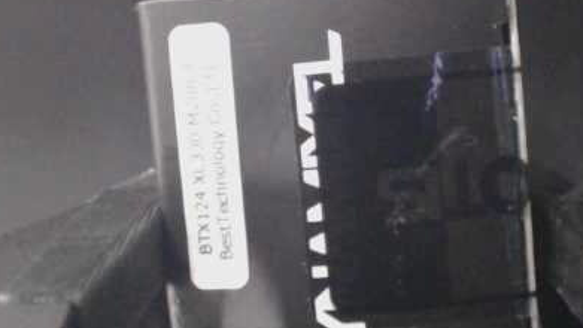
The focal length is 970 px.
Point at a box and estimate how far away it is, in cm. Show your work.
Location: (339, 136)
Endpoints: (166, 223), (525, 187)
Size in pixels = sqrt((525 - 166)^2 + (223 - 187)^2) = 361 px
Physical size ≈ 4.7 cm
Depth = focal length * physical size / size in pixels = 970 * 4.7 / 361 = 12.6 cm
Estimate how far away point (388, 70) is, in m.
0.123
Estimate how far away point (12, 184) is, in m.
0.228
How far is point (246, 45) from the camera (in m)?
0.124
